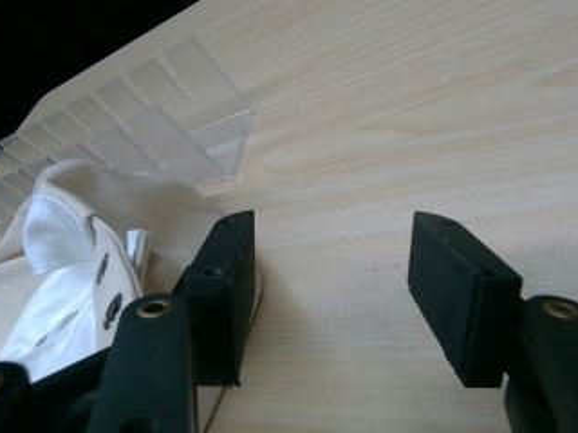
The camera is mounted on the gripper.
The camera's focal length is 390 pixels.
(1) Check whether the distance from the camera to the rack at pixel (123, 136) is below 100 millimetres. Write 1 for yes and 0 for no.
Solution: 0
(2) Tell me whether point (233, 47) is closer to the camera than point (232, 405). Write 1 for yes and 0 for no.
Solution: 0
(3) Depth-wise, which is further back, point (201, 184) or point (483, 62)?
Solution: Between point (201, 184) and point (483, 62), the one lying at greater depth is point (201, 184).
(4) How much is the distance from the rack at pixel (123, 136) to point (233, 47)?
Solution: The straight-line distance between the rack at pixel (123, 136) and point (233, 47) is 186 millimetres.
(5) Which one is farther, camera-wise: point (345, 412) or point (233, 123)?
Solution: For point (345, 412) versus point (233, 123), the deeper object is point (233, 123).
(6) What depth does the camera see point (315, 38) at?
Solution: From the viewpoint of this photo, point (315, 38) is 300 millimetres away.
